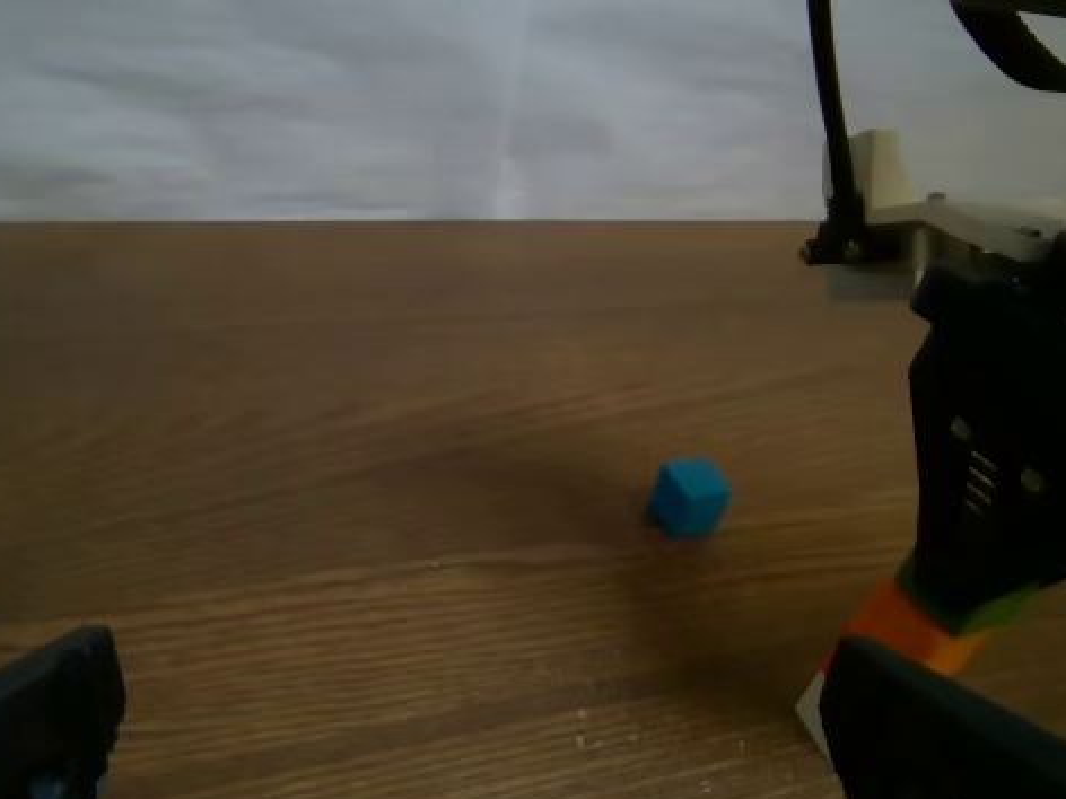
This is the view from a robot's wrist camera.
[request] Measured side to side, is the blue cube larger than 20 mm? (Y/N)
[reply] Y
